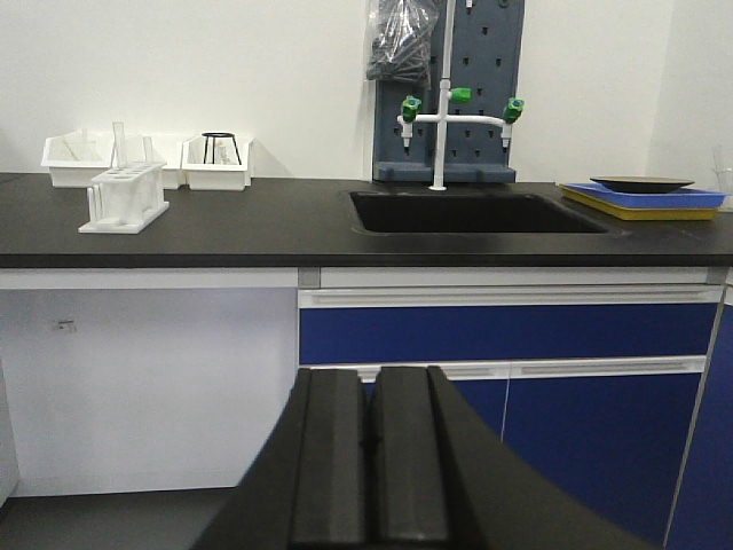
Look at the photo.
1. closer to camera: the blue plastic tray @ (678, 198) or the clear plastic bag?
the blue plastic tray
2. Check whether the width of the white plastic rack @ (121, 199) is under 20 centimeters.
yes
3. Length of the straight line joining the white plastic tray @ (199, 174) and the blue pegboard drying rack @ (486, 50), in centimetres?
84.5 centimeters
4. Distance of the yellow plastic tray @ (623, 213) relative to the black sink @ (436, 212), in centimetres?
44.1 centimeters
